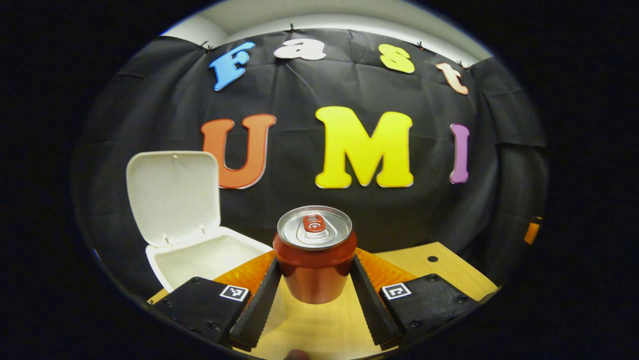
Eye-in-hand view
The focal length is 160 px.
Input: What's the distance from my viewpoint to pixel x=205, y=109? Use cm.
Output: 48.9 centimeters
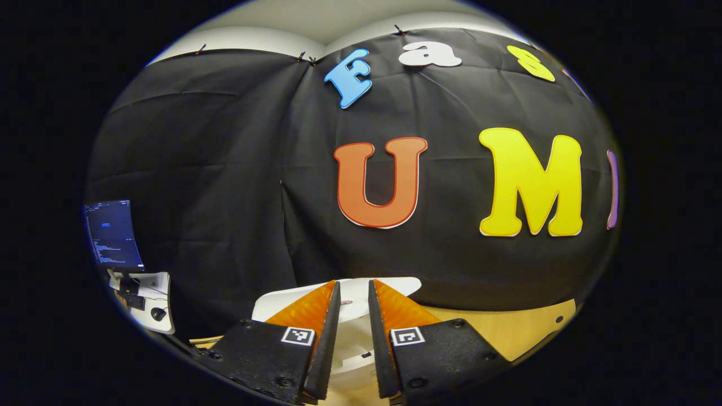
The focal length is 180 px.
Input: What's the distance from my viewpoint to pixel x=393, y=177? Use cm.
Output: 49.8 centimeters
